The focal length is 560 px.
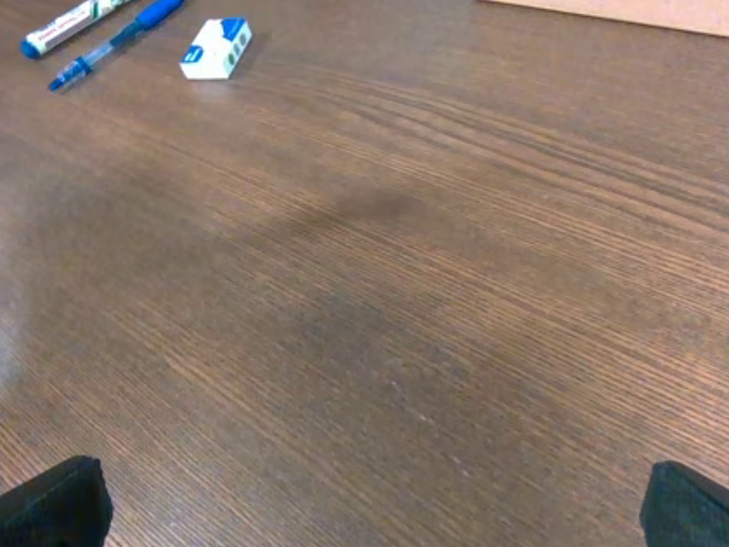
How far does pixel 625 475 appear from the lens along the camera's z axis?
7.36 inches

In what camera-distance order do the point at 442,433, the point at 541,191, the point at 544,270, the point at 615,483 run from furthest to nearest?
the point at 541,191 > the point at 544,270 > the point at 442,433 > the point at 615,483

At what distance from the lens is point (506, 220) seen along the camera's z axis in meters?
0.263

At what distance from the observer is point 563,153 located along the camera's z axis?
28.3cm

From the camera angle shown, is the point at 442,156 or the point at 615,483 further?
the point at 442,156

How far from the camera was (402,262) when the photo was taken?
26.1 cm

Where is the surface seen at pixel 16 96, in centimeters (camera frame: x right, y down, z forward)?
(-26.5, -13.5, 43.2)

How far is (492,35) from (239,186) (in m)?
0.188

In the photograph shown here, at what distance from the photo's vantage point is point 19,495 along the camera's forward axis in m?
0.076

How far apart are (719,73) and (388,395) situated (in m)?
0.249

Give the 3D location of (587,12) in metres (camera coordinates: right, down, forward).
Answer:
(0.140, -0.163, 0.347)

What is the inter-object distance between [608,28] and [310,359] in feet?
0.892

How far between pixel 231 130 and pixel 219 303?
132 millimetres

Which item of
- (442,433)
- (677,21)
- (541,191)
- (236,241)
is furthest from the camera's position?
(677,21)

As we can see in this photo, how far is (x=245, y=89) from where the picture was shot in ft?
1.232

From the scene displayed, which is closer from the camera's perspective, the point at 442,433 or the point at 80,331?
the point at 442,433

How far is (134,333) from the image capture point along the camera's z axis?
268 mm

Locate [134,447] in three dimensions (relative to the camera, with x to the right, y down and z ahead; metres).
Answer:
(-0.095, 0.072, 0.232)

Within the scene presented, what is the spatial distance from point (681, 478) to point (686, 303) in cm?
16.0

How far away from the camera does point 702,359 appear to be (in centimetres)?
20.5

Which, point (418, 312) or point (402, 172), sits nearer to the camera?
point (418, 312)

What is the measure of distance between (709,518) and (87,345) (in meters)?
0.265

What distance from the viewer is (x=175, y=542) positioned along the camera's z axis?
0.205 metres
